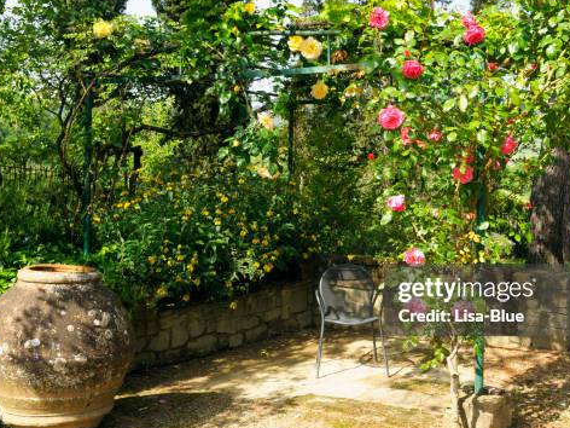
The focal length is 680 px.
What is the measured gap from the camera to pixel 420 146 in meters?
3.77

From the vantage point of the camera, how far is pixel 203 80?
6158 millimetres

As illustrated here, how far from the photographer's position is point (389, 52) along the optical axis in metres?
4.48

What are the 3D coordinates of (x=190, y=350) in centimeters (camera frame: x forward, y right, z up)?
(555, -77, -110)

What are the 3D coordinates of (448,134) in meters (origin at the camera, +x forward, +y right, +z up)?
(3.57, 0.87, 0.42)

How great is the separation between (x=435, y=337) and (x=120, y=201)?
2968 millimetres

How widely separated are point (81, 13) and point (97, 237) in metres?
1.80

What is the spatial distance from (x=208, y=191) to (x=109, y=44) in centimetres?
142

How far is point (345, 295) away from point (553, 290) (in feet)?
6.46

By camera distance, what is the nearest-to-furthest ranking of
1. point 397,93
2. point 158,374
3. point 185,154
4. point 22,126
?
point 397,93, point 158,374, point 22,126, point 185,154

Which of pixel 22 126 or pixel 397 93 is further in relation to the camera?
pixel 22 126

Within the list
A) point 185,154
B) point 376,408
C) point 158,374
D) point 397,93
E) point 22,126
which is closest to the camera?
point 397,93

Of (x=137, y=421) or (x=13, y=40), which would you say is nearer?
(x=137, y=421)

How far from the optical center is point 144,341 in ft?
16.9

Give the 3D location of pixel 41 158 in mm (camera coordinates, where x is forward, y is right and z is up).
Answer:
(5918, -2076, 469)

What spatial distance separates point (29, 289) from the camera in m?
3.79

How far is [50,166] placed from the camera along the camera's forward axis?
6.05m

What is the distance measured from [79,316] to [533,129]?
8.91 feet

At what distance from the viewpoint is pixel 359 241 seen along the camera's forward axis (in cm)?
675

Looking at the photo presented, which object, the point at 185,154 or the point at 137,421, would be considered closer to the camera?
the point at 137,421

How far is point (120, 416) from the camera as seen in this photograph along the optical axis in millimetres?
4195

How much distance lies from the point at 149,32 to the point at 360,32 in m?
1.64

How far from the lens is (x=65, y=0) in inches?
245
